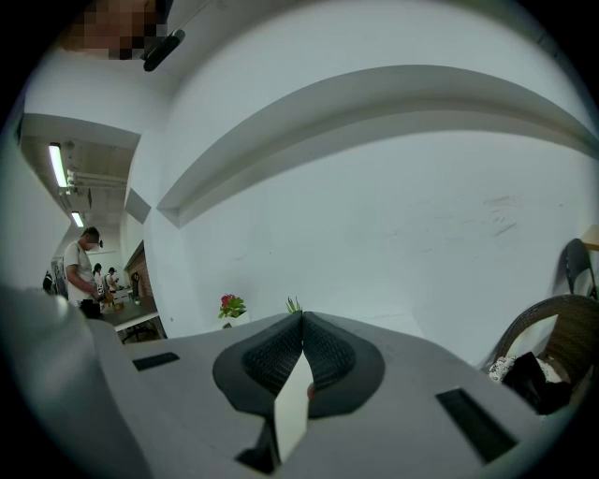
[request] If I'm looking through this camera, how far away is pixel (375, 224)? Reply in plain English.
[reply] Seen from the camera, pixel (375, 224) lies at a depth of 40.8 cm.
[request] From this vantage point, how far off is pixel (310, 315)? Reply in plain English.
[reply] The depth at pixel (310, 315) is 10.0 cm.
[request] Camera-to-pixel (307, 183) range? Reply in plain English.
[reply] The depth at pixel (307, 183) is 48.4 cm.
[request] Pixel (285, 263): more than 30 cm from the lens or not? True or false?
[reply] true
[request] Depth reading at pixel (399, 140)? Reply in plain English.
[reply] The distance between the camera and pixel (399, 140) comes out to 36.1 cm.
[request] For this image, is pixel (334, 161) less than 20 cm away from the camera? True or false?
[reply] false
[request] Checking: how far is pixel (193, 229) from my camera right now? Reply in plain English.
[reply] From where the picture was taken, pixel (193, 229) is about 76.2 cm away.
[request] I'd like to know the distance between pixel (193, 229) and pixel (310, 315). Reply in plain English.
[reply] A string stretched from pixel (193, 229) to pixel (310, 315) would measure 95.9 cm.
